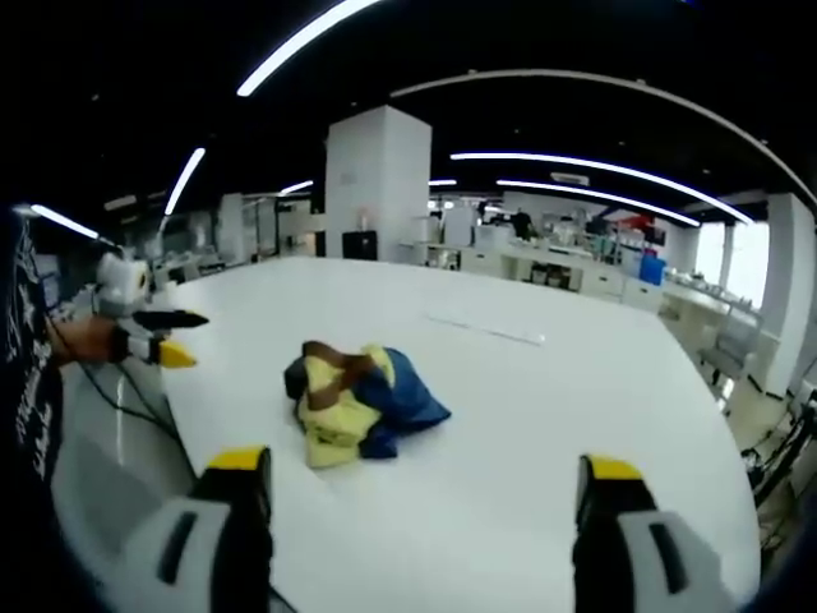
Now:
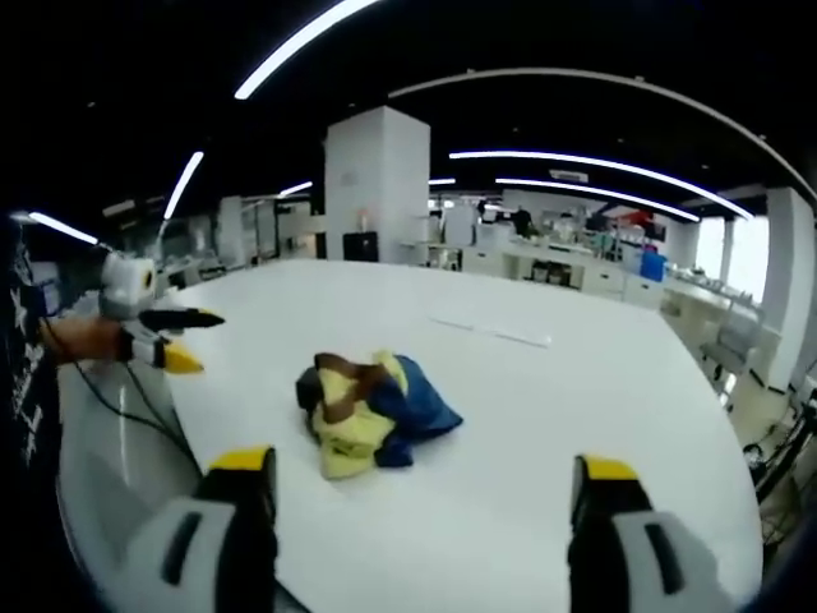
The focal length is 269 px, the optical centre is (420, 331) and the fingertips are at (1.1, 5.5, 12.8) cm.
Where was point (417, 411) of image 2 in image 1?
[403, 403]
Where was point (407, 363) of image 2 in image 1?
[396, 356]
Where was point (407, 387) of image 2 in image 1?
[395, 379]
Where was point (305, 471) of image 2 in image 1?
[291, 461]
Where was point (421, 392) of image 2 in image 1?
[409, 385]
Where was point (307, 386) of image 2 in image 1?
[295, 376]
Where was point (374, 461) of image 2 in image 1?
[358, 452]
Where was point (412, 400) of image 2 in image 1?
[399, 392]
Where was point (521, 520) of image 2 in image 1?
[509, 517]
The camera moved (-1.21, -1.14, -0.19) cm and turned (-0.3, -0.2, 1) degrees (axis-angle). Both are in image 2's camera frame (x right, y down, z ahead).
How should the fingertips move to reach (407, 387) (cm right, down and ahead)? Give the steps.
In image 1: (395, 379)
Lens distortion: small
Without the rotation = (395, 379) rotated by (0.3, 0.2, -1) degrees = (397, 378)
Disparity in x = 397 - 407 = -10 px
Pixels from centre = 397 - 420 = -23 px
Depth = (focal length × move right - pixels from centre × move ahead) / disparity = (269 × (-1.21) - (-23) × (-0.19)) / (-10) = (-325.49 - 4.37) / (-10) = -329.86 / (-10) = 33.0 cm
Right of the camera = (x - centre x) × depth / focal length = (407 - 420) × 33.0 / 269 = -1.6 cm
Down from the camera = (y - centre y) × depth / focal length = (387 - 331) × 33.0 / 269 = 6.9 cm
From the fingertips = (right, down, depth) - fingertips = (-1.6, 6.9, 33.0) - (1.1, 5.5, 12.8) = (-2.7, 1.4, 20.2) cm
Between the fingers? no
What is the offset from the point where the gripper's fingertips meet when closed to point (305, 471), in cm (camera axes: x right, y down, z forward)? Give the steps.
In image 1: (291, 461)
Lens distortion: too large to triangulate
Depth by eye ≈ 24.5 cm
Right of the camera ≈ -12.5 cm
Down from the camera ≈ 15.2 cm
From the fingertips = (right, down, depth) - fingertips = (-12.5, 15.2, 24.5) - (1.1, 5.5, 12.8) = (-13.6, 9.7, 11.7) cm
Between the fingers? no
